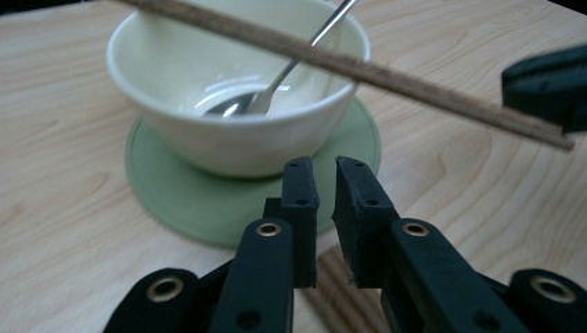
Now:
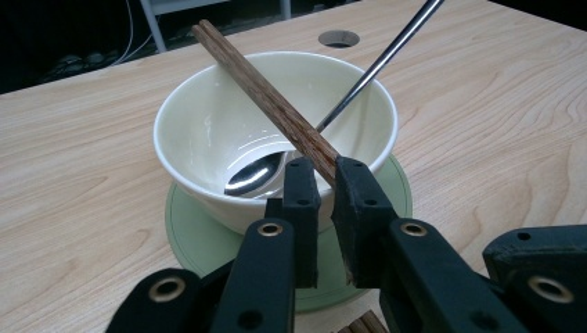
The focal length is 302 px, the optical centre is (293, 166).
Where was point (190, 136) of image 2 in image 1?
[151, 69]
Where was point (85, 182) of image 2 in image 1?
[31, 125]
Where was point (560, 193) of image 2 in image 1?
[515, 141]
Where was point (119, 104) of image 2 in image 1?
[70, 47]
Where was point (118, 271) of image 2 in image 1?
[73, 213]
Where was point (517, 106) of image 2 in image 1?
[481, 64]
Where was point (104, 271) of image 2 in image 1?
[57, 213]
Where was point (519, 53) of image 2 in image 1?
[486, 16]
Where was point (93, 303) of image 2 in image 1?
[45, 245]
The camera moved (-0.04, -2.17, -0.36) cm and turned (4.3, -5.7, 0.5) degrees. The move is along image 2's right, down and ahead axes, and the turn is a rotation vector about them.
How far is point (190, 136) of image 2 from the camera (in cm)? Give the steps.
Match in image 1: (151, 69)
Lens distortion: small
Without the rotation = (151, 69) rotated by (-4.3, 5.7, -0.5) degrees = (188, 98)
Disparity in y = 98 - 136 = -38 px
Pixels from centre = 98 - 166 = -68 px
Depth = (focal length * move down - pixels from centre * move ahead) / disparity = (302 * (-2.17) - (-68) * (-0.36)) / (-38) = (-655.34 - 24.48) / (-38) = -679.82 / (-38) = 17.9 cm
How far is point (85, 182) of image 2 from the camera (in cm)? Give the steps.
Match in image 1: (31, 125)
Lens distortion: small
Without the rotation = (31, 125) rotated by (-4.3, 5.7, -0.5) degrees = (81, 152)
Disparity in y = 152 - 182 = -30 px
Pixels from centre = 152 - 166 = -14 px
Depth = (focal length * move down - pixels from centre * move ahead) / disparity = (302 * (-2.17) - (-14) * (-0.36)) / (-30) = (-655.34 - 5.04) / (-30) = -660.38 / (-30) = 22.0 cm
